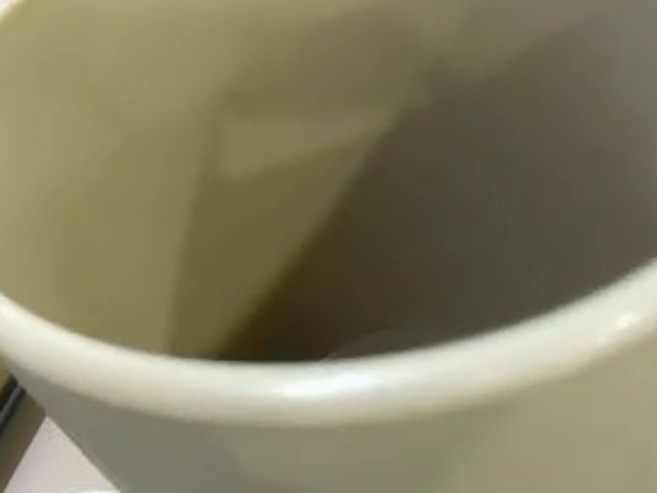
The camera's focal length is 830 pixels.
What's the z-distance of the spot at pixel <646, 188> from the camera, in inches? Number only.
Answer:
4.0
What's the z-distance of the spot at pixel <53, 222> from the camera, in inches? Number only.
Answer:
3.6
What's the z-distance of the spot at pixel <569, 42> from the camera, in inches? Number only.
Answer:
4.0
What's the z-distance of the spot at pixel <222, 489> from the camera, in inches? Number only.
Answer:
2.6
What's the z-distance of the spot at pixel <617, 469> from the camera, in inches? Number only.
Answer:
2.7
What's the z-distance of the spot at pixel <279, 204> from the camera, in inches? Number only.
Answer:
5.0
